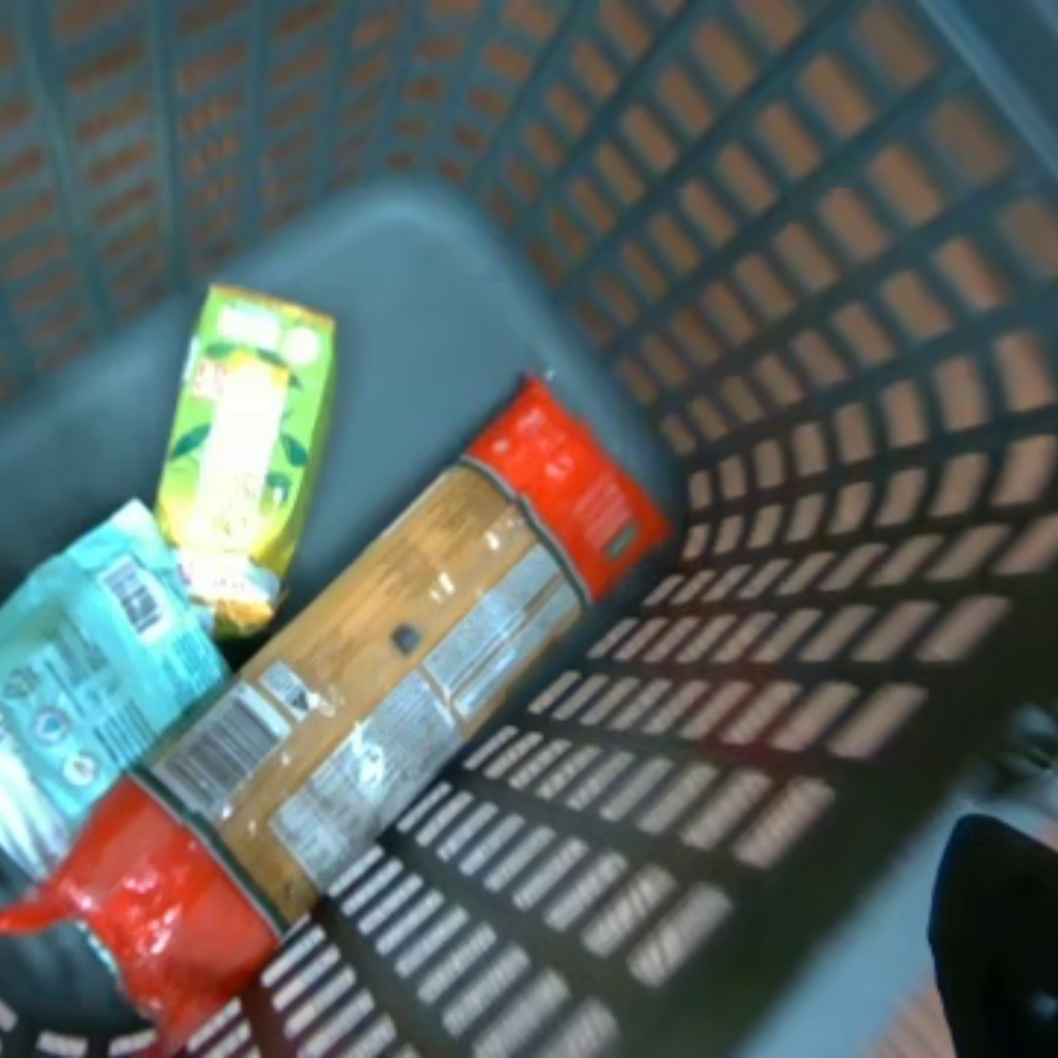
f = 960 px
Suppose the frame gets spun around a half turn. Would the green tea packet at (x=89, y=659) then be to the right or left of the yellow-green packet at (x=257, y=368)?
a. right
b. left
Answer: a
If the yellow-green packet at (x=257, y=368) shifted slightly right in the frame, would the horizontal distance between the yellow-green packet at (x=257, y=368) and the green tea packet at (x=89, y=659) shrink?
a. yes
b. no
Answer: b
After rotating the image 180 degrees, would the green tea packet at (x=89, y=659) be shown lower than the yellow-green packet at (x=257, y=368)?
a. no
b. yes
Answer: a
